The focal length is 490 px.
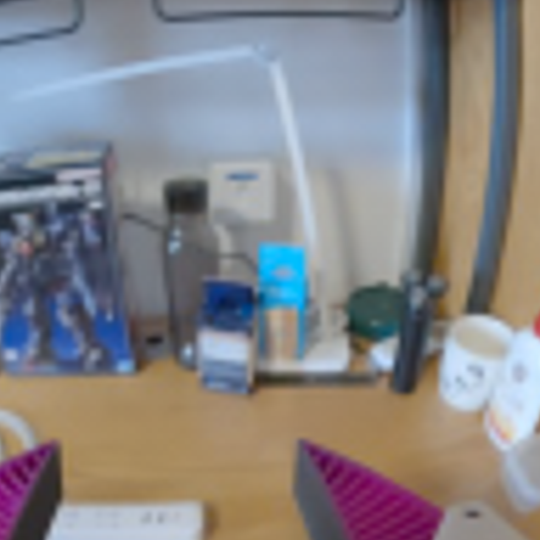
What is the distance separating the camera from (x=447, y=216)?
0.74m

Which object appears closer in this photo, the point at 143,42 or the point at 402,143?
the point at 143,42

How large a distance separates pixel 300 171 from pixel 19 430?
18.38 inches

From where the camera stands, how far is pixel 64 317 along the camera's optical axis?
0.58 metres

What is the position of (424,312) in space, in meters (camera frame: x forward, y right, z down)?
(0.557, 0.183, 0.049)

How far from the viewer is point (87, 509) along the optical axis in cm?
41.6

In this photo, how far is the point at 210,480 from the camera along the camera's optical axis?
0.49m

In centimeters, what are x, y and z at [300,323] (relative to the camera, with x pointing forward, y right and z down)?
(62.3, 4.1, 6.7)

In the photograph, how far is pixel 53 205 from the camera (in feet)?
1.67

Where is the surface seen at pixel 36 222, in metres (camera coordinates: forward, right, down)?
(0.514, -0.263, -0.055)

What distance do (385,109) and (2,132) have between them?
0.58 metres

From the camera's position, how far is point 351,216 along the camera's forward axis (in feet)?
2.58

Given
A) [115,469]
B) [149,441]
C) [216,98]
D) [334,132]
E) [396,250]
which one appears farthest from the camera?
[396,250]

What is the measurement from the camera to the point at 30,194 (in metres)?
0.50

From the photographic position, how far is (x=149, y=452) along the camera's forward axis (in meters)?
0.52

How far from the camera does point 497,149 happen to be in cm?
53.6

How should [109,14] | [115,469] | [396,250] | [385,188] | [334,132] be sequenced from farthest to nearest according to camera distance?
1. [396,250]
2. [385,188]
3. [334,132]
4. [109,14]
5. [115,469]

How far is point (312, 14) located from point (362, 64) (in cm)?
18.8

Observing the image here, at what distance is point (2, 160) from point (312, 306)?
0.46 meters

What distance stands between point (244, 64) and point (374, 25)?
0.676 feet

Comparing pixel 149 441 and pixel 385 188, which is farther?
pixel 385 188

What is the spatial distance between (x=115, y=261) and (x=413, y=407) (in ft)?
1.36

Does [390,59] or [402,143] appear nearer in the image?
[390,59]
